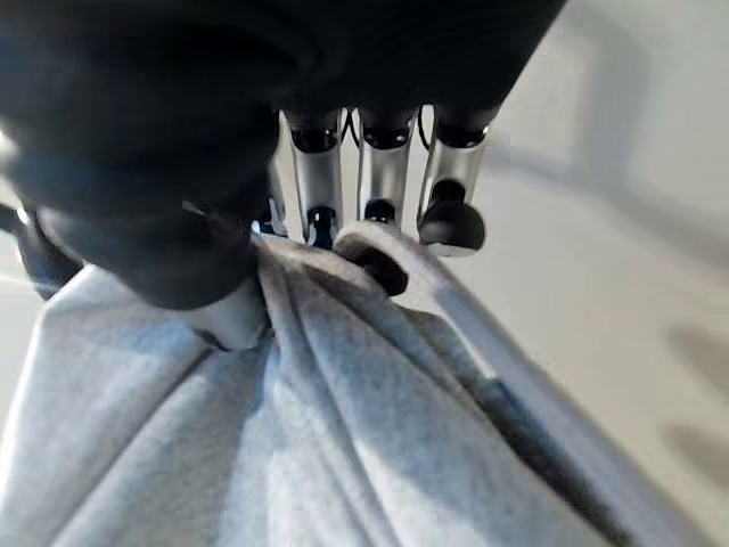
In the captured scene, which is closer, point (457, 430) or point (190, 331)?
point (457, 430)

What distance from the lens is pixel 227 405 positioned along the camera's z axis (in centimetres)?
9.0

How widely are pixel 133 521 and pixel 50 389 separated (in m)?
0.039

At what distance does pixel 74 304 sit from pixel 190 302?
4.6cm

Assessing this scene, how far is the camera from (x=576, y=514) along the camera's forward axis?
0.188ft

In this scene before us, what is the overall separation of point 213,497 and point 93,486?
0.027m

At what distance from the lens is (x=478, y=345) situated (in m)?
0.072

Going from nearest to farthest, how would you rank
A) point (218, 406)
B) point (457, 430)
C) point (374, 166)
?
point (457, 430), point (218, 406), point (374, 166)

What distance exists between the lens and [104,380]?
9.1 cm

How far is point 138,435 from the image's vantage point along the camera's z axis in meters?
0.086

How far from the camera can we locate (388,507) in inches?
2.46

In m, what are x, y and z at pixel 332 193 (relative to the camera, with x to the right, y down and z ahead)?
(-0.006, -0.040, 0.145)

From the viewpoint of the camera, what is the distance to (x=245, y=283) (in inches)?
3.19

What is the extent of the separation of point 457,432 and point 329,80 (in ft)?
0.220

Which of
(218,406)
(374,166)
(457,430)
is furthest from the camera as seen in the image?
(374,166)

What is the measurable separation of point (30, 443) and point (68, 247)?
2.14 inches

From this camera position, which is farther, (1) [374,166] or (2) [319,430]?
(1) [374,166]

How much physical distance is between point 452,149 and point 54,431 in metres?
0.134

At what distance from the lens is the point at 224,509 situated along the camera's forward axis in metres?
0.082

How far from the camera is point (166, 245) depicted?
0.065m

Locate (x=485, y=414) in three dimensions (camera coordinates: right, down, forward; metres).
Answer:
(0.027, 0.024, 0.069)

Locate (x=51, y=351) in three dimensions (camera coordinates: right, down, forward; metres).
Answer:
(-0.077, 0.016, 0.094)

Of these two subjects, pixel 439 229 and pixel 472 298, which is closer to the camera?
pixel 472 298
